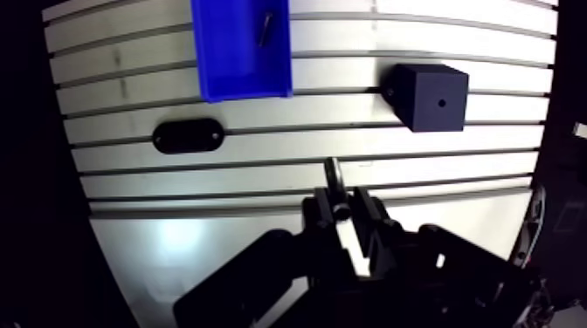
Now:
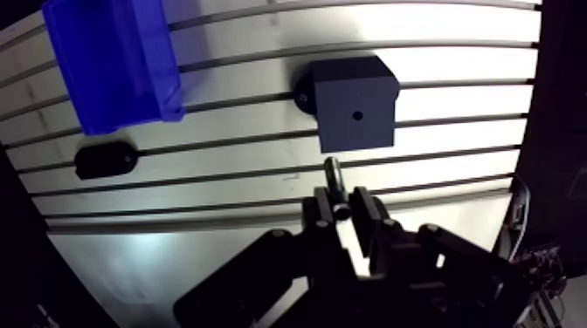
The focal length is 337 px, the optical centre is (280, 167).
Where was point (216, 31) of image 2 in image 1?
[326, 27]
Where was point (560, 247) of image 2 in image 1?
[547, 279]
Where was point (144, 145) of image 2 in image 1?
[235, 124]
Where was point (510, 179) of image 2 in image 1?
[530, 178]
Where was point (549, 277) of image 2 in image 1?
[538, 308]
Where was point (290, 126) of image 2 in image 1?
[373, 116]
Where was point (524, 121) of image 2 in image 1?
[542, 128]
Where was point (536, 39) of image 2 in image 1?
[551, 62]
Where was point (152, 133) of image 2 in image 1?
[247, 112]
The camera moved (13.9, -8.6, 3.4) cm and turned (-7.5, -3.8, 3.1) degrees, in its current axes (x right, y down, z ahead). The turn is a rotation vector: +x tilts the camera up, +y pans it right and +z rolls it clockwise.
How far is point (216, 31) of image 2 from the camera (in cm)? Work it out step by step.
Match in image 1: (326, 27)
Lens distortion: too large to triangulate
Depth: about 32.9 cm
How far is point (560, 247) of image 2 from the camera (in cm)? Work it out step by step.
Match in image 1: (547, 279)
Lens distortion: too large to triangulate
Depth: about 184.7 cm
